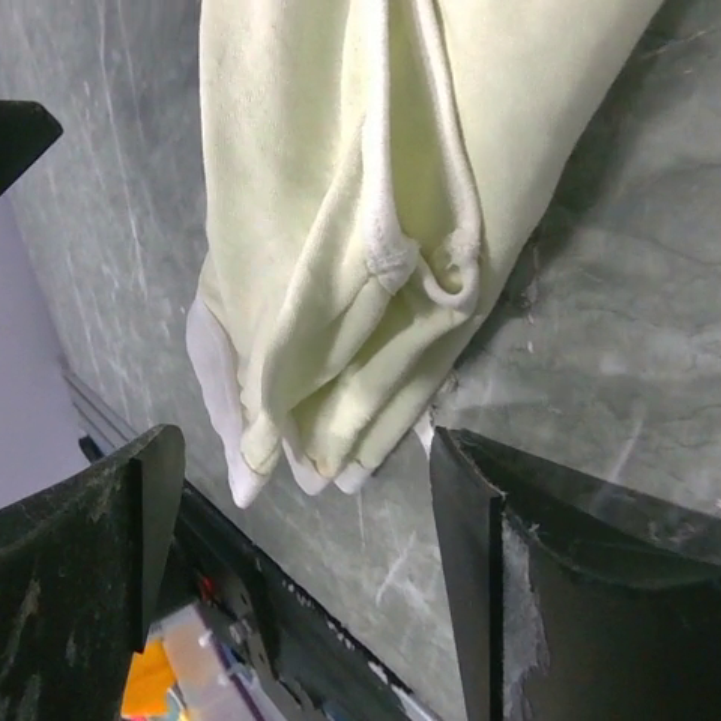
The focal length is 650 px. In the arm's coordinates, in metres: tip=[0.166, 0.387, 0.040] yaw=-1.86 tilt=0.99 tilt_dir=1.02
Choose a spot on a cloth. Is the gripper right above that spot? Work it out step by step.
Cloth: pixel (395, 111)
Spot straight below the gripper: (352, 419)
Gap right in the picture ≈ 0.010 m
Gap up in the picture ≈ 0.074 m
Picture right, in the arm's axes = (cos(yaw), sin(yaw)) = (cos(-1.86), sin(-1.86)) = (-0.285, -0.958)
Picture up, in the arm's axes = (-sin(yaw), cos(yaw)) = (0.958, -0.285)
Move = gap right · picture right + gap up · picture up = 0.010 · (-0.285, -0.958) + 0.074 · (0.958, -0.285) = (0.068, -0.031) m
Target = tip + move = (0.166, 0.387) + (0.068, -0.031) = (0.234, 0.356) m
Length of the move = √(0.068² + (-0.031)²) = 0.075 m
Lined up (within 0.02 m)? 0.075 ≥ 0.02, so no
